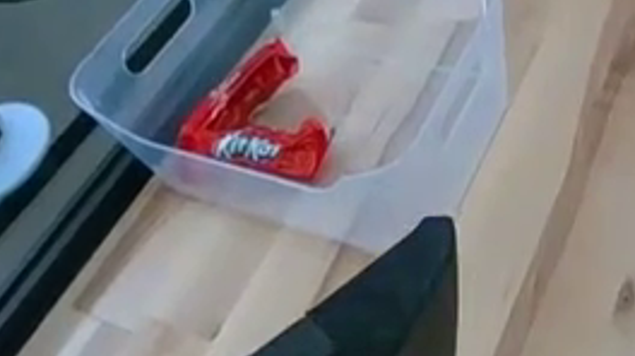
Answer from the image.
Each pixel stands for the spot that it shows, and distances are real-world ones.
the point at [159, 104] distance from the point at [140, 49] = 0.033 m.
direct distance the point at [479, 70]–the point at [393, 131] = 0.079 m.
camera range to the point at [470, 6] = 0.477 m.
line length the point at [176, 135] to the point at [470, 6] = 0.191 m.
